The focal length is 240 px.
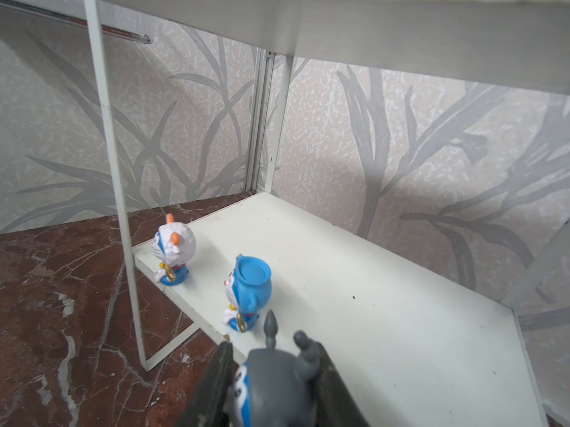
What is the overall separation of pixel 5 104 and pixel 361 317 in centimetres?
62.3

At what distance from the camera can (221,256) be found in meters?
0.21

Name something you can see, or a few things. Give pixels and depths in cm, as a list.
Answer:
- grey toy [278,381]: 7.6 cm
- blue toy [248,288]: 13.7 cm
- white-hooded toy [172,254]: 15.7 cm

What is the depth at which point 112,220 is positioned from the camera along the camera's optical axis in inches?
19.25

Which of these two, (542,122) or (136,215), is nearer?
(542,122)

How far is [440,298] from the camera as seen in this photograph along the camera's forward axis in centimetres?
23.0

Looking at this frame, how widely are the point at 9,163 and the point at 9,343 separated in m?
0.33

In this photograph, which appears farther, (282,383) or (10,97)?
(10,97)

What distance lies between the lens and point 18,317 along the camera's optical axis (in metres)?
0.28

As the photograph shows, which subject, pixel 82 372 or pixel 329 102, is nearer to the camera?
pixel 82 372

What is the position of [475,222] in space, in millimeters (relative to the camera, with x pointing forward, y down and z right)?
(400, 13, 294)

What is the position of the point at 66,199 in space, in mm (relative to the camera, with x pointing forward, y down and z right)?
(489, -28, -478)

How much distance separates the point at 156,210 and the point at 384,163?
50.9 cm

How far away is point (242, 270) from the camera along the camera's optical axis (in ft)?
0.47

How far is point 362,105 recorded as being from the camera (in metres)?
0.49

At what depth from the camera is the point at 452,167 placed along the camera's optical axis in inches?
16.10

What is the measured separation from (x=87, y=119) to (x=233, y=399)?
594mm

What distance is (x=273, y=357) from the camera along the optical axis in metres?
0.08
